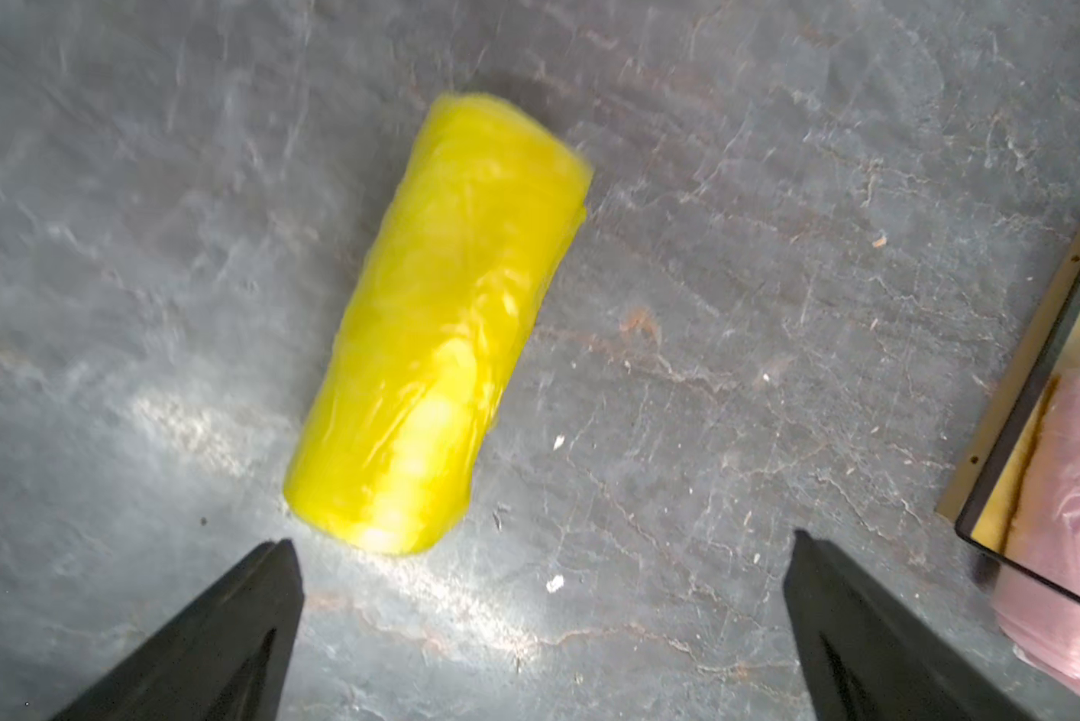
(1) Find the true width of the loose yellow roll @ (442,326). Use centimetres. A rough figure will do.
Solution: 6
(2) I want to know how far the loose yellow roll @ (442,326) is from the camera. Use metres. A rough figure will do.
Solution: 0.15
